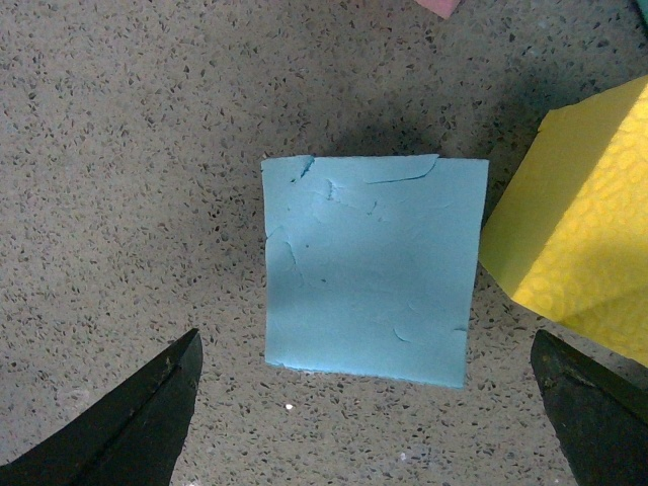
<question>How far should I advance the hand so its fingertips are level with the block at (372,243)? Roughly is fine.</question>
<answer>1 centimeter.</answer>
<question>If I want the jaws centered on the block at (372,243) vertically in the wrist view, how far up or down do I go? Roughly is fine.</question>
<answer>Up 2 centimeters.</answer>
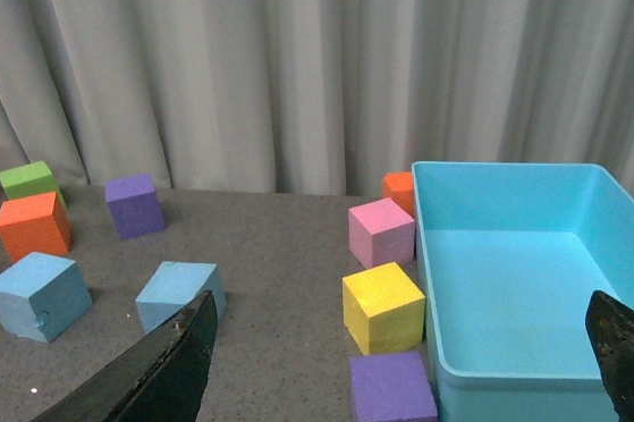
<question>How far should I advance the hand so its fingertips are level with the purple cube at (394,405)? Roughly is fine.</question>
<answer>13 centimeters.</answer>
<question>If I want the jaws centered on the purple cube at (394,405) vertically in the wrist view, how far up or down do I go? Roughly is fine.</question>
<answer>Down 22 centimeters.</answer>
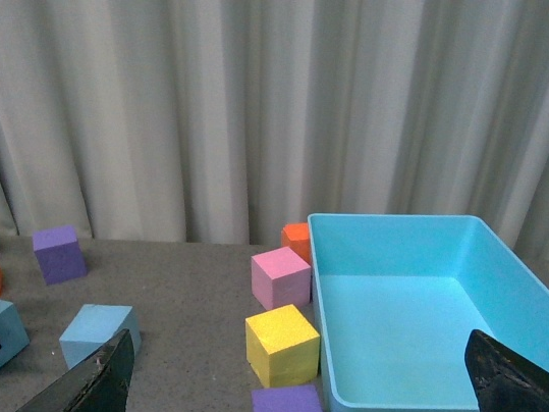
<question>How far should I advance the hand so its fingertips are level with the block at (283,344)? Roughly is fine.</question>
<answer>23 centimeters.</answer>
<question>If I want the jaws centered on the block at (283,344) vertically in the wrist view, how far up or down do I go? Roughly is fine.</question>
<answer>Down 21 centimeters.</answer>
